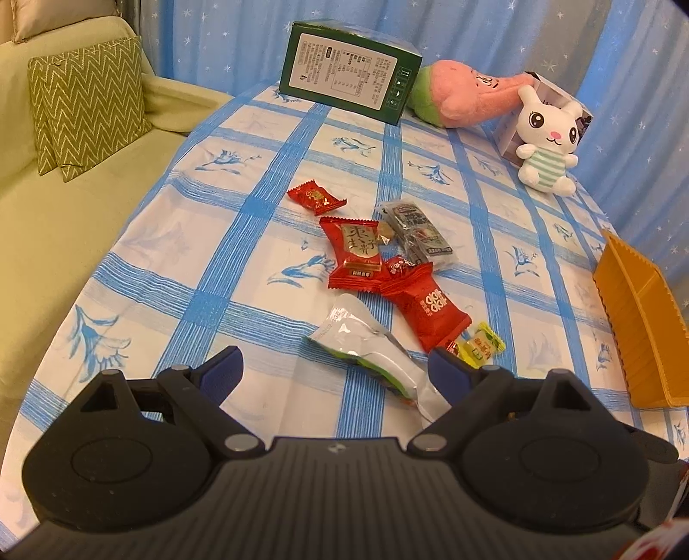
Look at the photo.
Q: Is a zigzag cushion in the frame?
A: yes
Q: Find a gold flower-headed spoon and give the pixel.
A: This image doesn't seem to have a gold flower-headed spoon in it.
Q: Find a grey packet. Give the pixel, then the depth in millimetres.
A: 420,235, 283 mm
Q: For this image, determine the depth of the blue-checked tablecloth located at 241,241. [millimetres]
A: Looks like 253 mm.
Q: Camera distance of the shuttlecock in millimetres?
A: There isn't a shuttlecock in this view.
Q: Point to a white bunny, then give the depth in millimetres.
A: 547,147, 434 mm
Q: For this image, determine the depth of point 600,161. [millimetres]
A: Somewhere near 630 mm.
